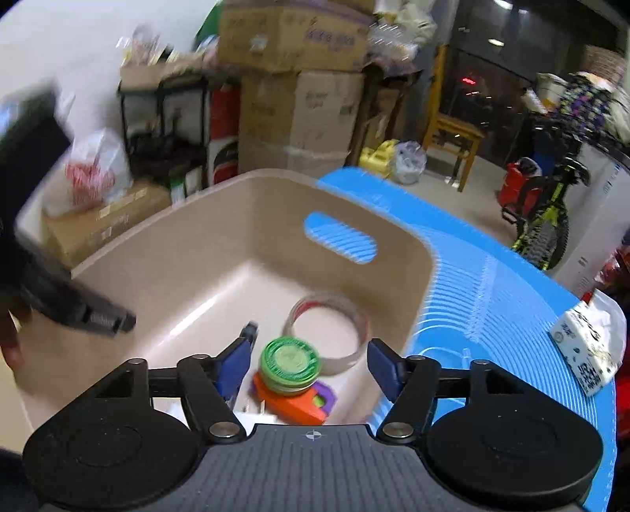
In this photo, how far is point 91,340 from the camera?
184mm

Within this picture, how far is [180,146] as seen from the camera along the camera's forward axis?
93.5cm

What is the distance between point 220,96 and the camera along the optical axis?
2.747 ft

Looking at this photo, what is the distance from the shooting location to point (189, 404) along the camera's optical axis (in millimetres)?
65

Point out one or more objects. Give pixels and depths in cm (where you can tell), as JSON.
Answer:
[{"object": "mat", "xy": [492, 299], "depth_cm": 38.5}, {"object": "bicycle", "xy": [547, 209], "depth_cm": 74.2}, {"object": "white tissue pack", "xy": [587, 355]}, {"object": "bin", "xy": [221, 221], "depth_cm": 28.0}, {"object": "green tin", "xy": [291, 364], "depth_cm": 22.8}]

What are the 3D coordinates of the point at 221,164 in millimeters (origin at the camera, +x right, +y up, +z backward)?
(-362, 434, -1036)

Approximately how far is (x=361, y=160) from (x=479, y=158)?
201.3cm

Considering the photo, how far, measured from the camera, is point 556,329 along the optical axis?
1.088 feet

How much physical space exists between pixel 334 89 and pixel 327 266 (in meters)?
0.824

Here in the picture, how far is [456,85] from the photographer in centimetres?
222.2

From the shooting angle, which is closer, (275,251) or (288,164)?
(275,251)

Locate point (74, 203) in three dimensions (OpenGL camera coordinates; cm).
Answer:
(-78.0, 23.6, -69.4)

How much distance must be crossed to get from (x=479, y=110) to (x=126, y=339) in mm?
3258

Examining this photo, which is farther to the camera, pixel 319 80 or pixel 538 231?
pixel 319 80

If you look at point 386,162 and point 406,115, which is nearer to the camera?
point 386,162

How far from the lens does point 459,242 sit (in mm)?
478

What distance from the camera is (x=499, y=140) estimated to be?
7.724 ft

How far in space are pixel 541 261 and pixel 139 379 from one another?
2.326 feet
